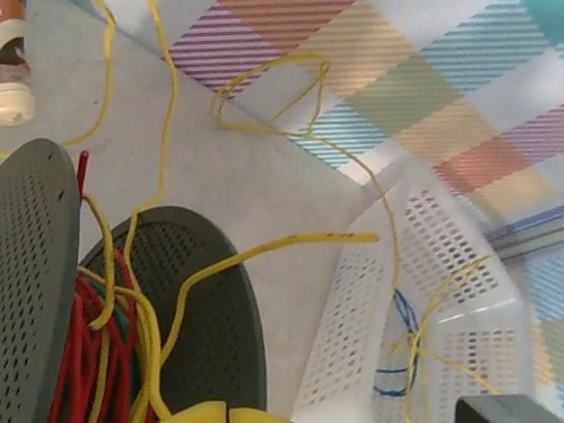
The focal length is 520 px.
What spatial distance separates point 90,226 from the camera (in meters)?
0.35

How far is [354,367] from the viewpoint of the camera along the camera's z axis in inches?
15.09

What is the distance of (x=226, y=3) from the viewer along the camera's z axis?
44.7 cm

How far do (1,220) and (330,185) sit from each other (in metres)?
0.48

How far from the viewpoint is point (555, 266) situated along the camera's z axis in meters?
0.79

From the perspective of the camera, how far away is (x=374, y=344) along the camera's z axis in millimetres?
379

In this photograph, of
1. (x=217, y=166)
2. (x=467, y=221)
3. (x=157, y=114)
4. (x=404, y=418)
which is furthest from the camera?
(x=467, y=221)

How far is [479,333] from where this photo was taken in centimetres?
64.0

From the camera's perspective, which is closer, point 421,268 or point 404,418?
point 404,418

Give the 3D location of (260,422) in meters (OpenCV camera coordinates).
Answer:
(-0.003, 0.034, 0.081)

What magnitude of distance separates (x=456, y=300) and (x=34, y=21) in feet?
1.82

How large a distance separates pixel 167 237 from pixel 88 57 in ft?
0.89

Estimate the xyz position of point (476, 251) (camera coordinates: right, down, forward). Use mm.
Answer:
(225, 47, 625)

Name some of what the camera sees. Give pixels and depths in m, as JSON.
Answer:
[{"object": "basket", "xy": [358, 317], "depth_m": 0.432}]

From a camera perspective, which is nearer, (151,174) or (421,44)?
(151,174)

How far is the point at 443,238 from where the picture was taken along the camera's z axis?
0.62 metres

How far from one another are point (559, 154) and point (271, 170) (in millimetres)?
359

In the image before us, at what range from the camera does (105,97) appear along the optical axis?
41.2 cm
